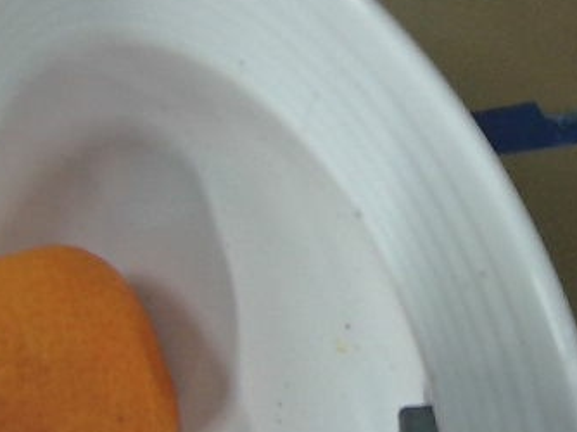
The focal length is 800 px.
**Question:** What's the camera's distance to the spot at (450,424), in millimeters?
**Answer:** Depth: 129 mm.

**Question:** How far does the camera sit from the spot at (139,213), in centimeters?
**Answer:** Depth: 20.9 cm.

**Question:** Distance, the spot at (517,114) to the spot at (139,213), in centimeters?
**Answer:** ~9.8 cm

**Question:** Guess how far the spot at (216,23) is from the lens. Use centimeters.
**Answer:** It's roughly 14.8 cm from the lens.

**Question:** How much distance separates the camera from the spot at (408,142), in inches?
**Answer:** The spot at (408,142) sits about 4.9 in away.

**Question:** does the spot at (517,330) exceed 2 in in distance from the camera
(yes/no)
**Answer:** yes

